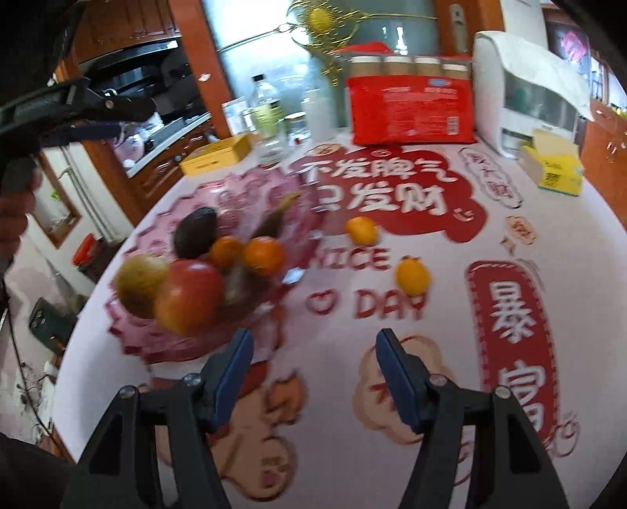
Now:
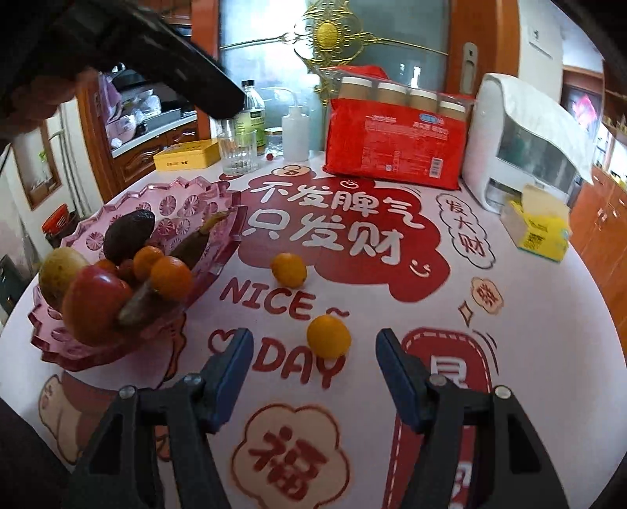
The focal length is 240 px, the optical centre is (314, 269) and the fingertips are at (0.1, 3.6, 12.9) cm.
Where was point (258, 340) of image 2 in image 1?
[351, 293]
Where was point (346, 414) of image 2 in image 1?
[439, 337]
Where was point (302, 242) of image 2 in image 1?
[359, 208]
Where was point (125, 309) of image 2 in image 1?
[228, 292]
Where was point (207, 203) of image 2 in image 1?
[266, 190]
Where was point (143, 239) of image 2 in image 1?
[211, 233]
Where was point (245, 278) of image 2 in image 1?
[323, 247]
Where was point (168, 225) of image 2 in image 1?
[233, 216]
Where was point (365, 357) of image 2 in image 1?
[441, 289]
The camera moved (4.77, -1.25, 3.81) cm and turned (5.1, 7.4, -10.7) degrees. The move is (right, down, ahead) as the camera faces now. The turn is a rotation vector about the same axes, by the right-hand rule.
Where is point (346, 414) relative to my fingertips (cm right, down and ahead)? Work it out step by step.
Match in image 1: (439, 337)
Lens distortion: too large to triangulate
Estimated depth ≈ 15.1 cm
Right of the camera ≈ 2.3 cm
Down from the camera ≈ 10.6 cm
From the fingertips = (right, down, depth) − fingertips = (2.3, 10.6, 15.1) − (0.1, 3.6, 12.9) = (2.2, 7.0, 2.2) cm
Between the fingers? no
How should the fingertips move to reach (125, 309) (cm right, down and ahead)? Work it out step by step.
Match in image 1: (228, 292)
Lens distortion: too large to triangulate
Estimated depth ≈ 14.3 cm
Right of the camera ≈ -14.8 cm
Down from the camera ≈ 3.1 cm
From the fingertips = (right, down, depth) − fingertips = (-14.8, 3.1, 14.3) − (0.1, 3.6, 12.9) = (-14.9, -0.5, 1.4) cm
Between the fingers? no
